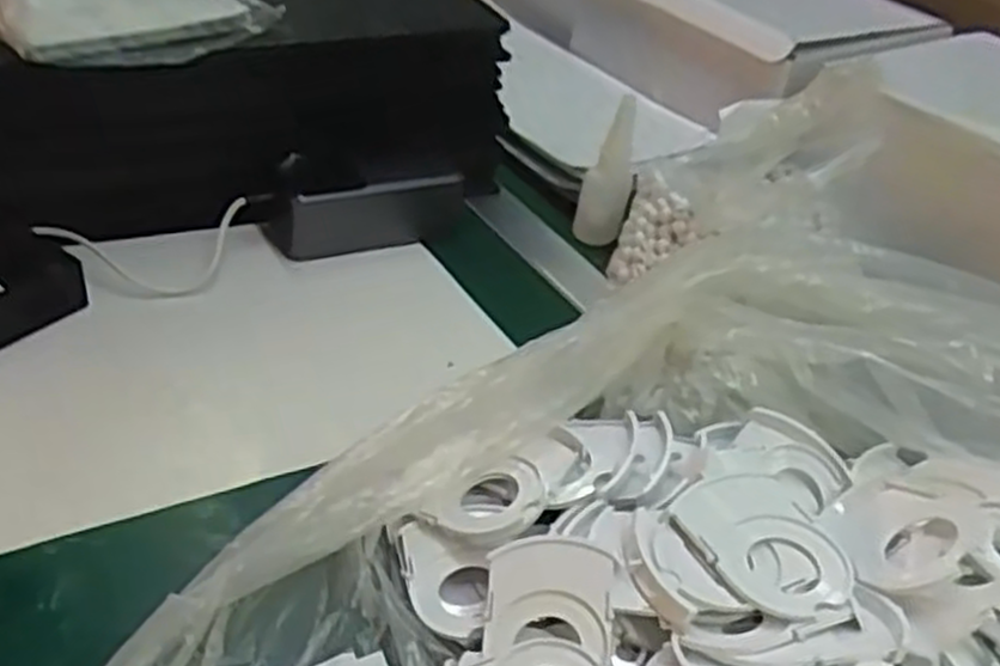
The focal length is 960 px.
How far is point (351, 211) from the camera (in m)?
0.663
